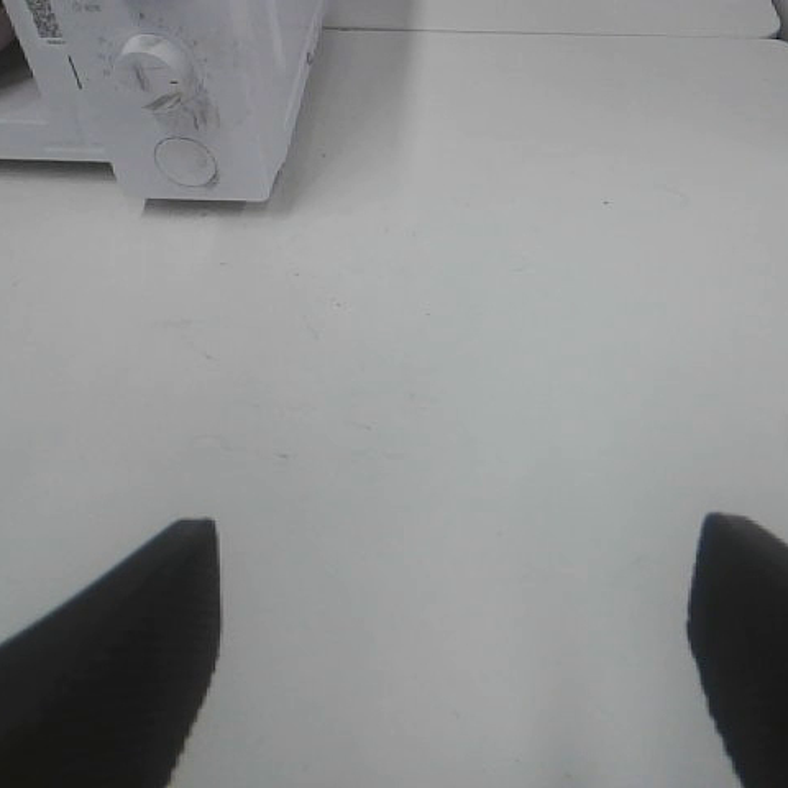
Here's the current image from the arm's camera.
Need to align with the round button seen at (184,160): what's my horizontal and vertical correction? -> 15.5 cm to the left, 0.9 cm up
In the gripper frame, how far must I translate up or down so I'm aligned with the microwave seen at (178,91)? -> 5.0 cm up
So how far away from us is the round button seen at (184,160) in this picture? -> approximately 49.8 cm
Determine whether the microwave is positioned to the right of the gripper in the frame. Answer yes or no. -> no
